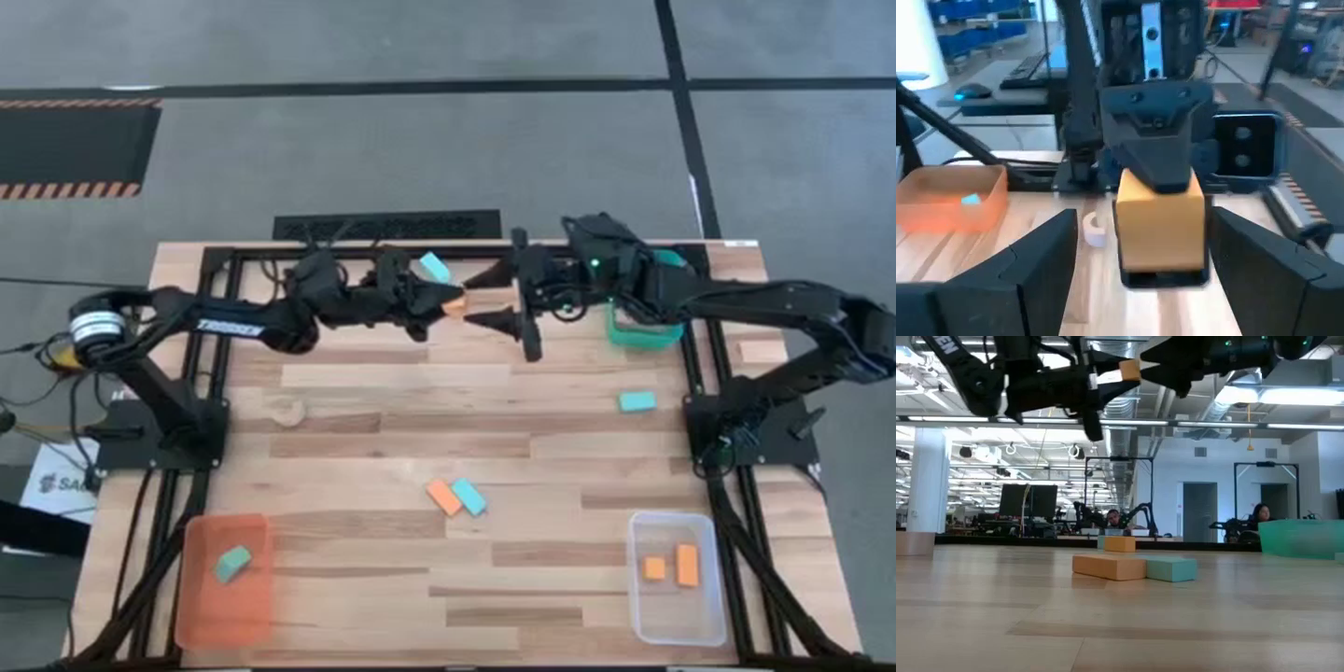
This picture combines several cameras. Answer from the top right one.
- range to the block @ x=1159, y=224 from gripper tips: 0.6 cm.
